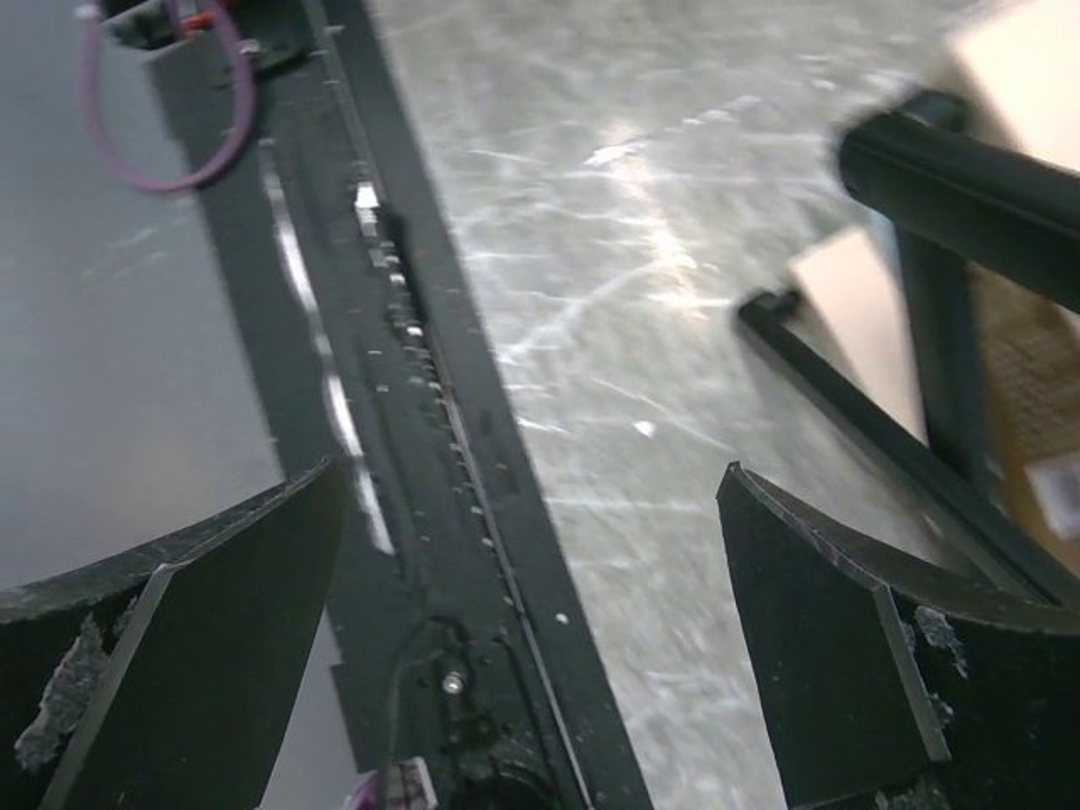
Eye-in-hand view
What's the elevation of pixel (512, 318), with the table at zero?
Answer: roughly 0.0 centimetres
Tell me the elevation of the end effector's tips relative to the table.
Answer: roughly 26.0 centimetres
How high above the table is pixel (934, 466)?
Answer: roughly 12.4 centimetres
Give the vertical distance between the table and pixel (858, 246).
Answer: roughly 3.6 centimetres
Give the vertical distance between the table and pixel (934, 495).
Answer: roughly 12.7 centimetres
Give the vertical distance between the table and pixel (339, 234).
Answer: roughly 0.0 centimetres
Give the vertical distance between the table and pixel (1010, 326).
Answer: roughly 6.9 centimetres
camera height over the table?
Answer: roughly 40.8 centimetres
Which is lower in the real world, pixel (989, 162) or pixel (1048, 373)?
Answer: pixel (1048, 373)
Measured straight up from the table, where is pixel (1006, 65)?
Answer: roughly 23.4 centimetres
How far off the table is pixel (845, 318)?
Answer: roughly 3.5 centimetres
